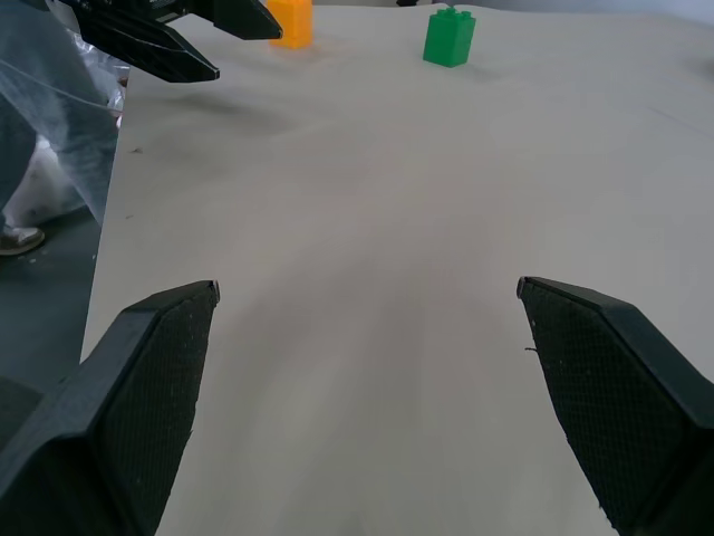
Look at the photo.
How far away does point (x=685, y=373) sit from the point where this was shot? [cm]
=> 6.1 centimeters.
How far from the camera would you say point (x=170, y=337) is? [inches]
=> 3.0 inches.
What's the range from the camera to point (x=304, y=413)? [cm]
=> 12.3 centimeters.
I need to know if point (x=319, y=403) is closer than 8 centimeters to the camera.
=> No.
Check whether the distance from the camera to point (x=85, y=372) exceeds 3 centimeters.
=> Yes.
